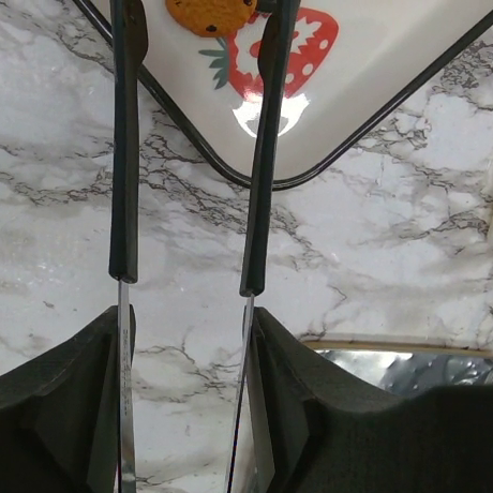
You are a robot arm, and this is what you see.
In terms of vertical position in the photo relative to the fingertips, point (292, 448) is further down.
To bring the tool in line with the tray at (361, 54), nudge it right.
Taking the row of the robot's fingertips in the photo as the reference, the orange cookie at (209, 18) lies above it.
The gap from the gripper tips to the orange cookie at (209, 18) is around 0.133 metres.
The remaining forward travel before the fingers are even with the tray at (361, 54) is 0.139 metres.
